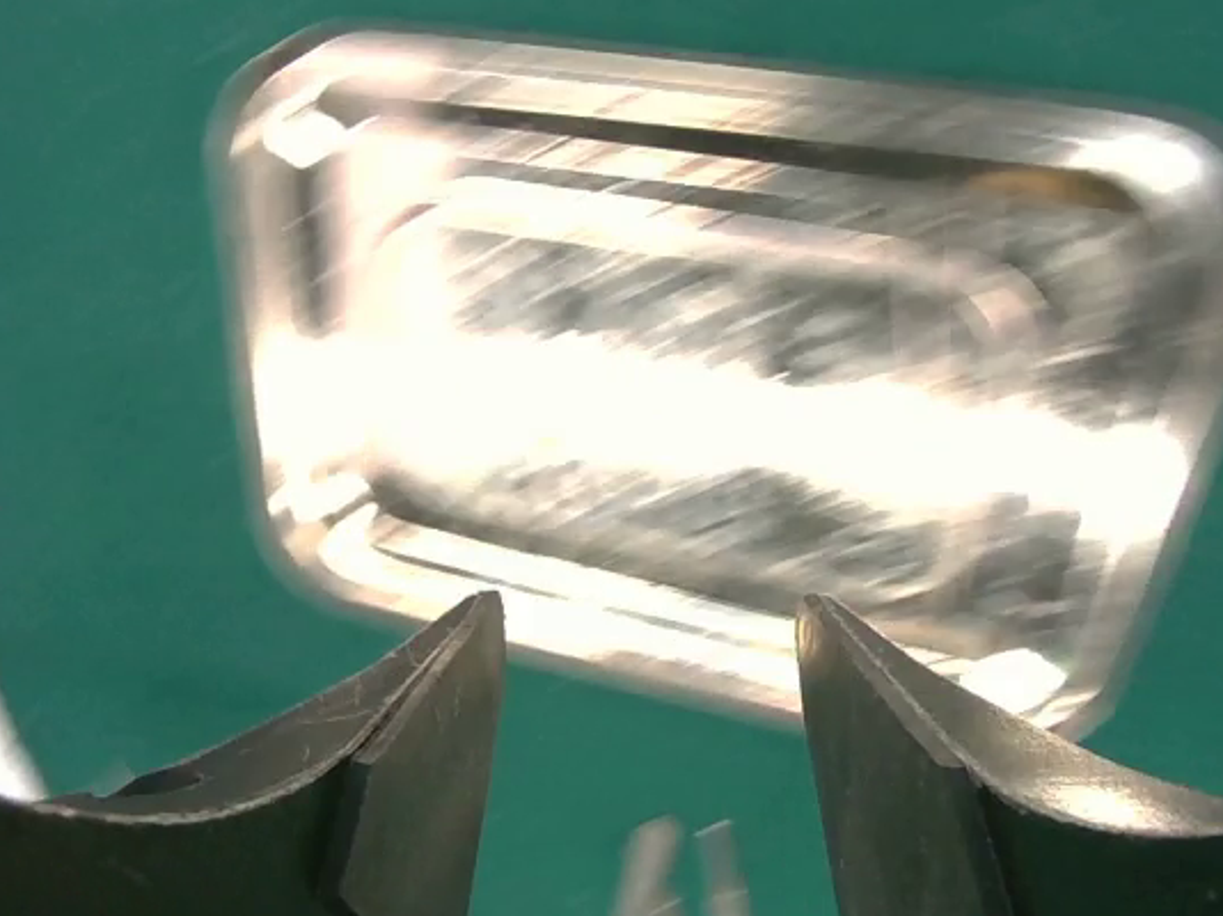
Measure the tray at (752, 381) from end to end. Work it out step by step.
Actual span: about 26.7 cm
Edge pixels: (234, 332), (1222, 444)
Span in pixels = sqrt((1222 - 234)^2 + (444 - 332)^2) = 994 px
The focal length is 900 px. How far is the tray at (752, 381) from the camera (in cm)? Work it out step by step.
Depth = focal length * actual span / span in pixels = 900 * 26.7 / 994 = 24.2 cm
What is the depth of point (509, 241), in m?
0.234
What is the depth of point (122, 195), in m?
0.263
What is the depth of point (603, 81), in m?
0.211
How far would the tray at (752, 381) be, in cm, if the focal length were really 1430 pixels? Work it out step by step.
Depth = focal length * actual span / span in pixels = 1430 * 26.7 / 994 = 38.4 cm
